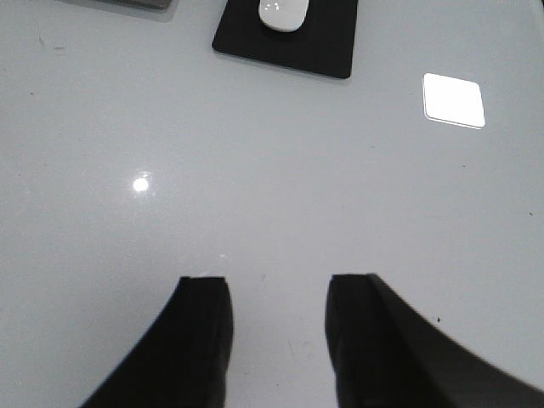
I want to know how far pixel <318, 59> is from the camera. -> Close to 49.7 cm.
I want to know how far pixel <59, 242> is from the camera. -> Close to 34.3 cm.
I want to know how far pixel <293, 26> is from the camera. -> Close to 49.8 cm.
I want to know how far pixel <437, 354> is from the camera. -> Close to 7.7 cm.
